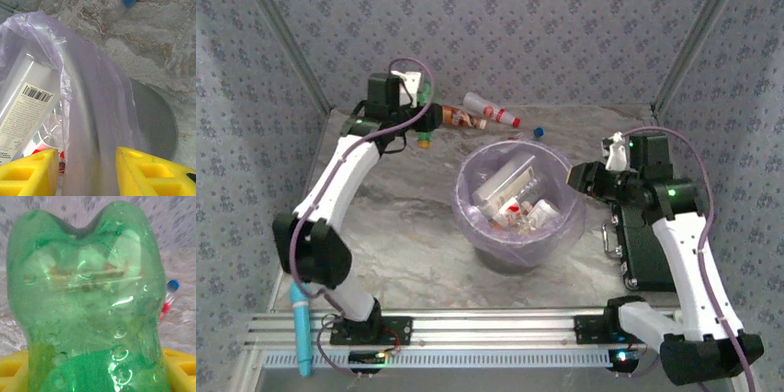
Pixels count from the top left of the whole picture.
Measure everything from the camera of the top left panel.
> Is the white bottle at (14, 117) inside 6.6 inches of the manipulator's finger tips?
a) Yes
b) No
a
